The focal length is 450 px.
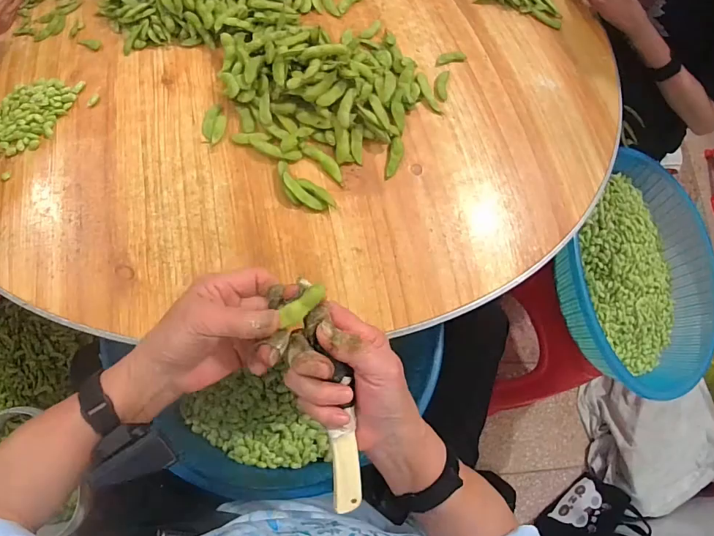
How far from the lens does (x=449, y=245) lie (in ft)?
1.405

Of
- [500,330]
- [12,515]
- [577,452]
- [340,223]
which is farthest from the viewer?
[577,452]

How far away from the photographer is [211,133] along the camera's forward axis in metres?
0.415

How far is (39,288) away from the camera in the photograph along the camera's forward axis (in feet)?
1.142

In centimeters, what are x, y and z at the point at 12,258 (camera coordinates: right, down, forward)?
(-33.6, -1.6, 35.0)

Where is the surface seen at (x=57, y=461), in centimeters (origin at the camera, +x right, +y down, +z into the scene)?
(-21.5, 14.6, 25.6)

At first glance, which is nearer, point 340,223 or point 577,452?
point 340,223

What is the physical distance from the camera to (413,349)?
54.7cm

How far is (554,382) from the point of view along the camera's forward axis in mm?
803

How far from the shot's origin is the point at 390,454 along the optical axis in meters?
0.335

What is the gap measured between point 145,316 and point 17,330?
2.726ft

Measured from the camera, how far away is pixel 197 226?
1.286 feet

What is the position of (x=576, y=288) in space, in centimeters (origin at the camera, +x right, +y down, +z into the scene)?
(32.6, 2.3, 60.1)

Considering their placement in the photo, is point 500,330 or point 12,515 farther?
point 500,330

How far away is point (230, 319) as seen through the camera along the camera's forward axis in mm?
301

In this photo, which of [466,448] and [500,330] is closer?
[466,448]

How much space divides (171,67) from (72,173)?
0.165 m

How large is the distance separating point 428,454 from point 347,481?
0.226 feet

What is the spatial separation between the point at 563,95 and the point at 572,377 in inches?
19.28

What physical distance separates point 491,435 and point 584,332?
2.030ft

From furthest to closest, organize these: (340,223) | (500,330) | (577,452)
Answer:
(577,452), (500,330), (340,223)

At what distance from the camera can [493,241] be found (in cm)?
43.8

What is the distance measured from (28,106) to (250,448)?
499mm
